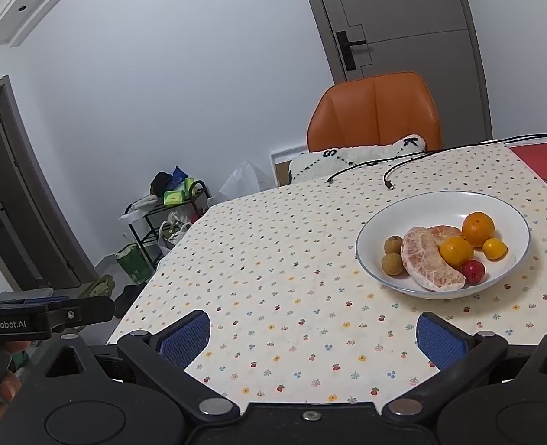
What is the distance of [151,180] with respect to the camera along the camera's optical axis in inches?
90.04

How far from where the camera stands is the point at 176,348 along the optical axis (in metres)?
0.106

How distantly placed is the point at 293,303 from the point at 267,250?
148 millimetres

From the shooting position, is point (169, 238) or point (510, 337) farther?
point (169, 238)

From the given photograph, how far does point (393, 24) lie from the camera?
1468 millimetres

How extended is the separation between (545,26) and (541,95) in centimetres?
32.1

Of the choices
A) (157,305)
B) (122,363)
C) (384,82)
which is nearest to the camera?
(122,363)

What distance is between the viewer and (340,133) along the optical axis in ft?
3.618

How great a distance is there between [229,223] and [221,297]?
25.3 centimetres

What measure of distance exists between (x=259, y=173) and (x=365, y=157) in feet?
3.255

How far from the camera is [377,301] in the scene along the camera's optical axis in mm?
335

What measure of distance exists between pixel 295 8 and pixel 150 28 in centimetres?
95.1

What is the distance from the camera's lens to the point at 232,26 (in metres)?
1.668

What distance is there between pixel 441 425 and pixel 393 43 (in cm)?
191.5

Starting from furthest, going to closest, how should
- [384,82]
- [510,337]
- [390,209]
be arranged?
[384,82] → [390,209] → [510,337]

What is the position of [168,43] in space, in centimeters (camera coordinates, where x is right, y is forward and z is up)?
(-70.1, 178.0, 113.9)

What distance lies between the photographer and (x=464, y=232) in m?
0.334

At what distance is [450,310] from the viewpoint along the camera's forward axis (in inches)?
11.06

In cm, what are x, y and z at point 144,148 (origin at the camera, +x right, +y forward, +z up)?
(-93.8, 217.0, 53.0)

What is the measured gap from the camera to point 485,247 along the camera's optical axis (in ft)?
1.000

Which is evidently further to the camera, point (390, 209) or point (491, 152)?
point (491, 152)

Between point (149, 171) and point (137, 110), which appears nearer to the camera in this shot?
point (137, 110)

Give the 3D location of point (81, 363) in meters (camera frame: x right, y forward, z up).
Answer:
(-0.050, 0.066, -0.035)
